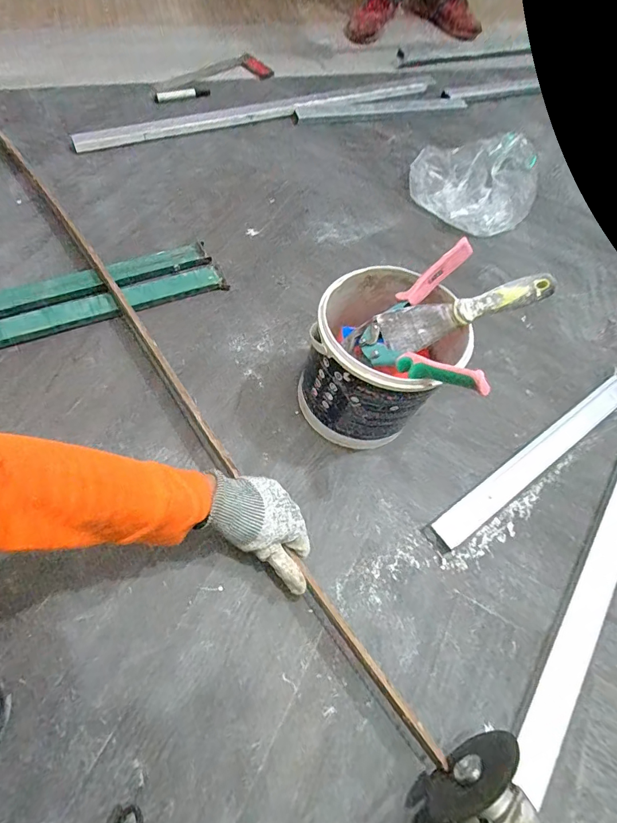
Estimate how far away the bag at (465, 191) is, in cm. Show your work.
Opposite edges: (408, 183), (537, 183)
Real size across the view ~ 26.6 cm
Apparent size = 537 - 408 = 129 px
Focal length ~ 420 px
Depth = focal length * real size / apparent size = 420 * 26.6 / 129 = 86.6 cm
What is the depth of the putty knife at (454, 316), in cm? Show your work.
Opposite edges: (379, 333), (554, 289)
Real size across the view ~ 21.3 cm
Apparent size = sqrt((554 - 379)**2 + (333 - 289)**2) = 180 px
Depth = focal length * real size / apparent size = 420 * 21.3 / 180 = 49.7 cm
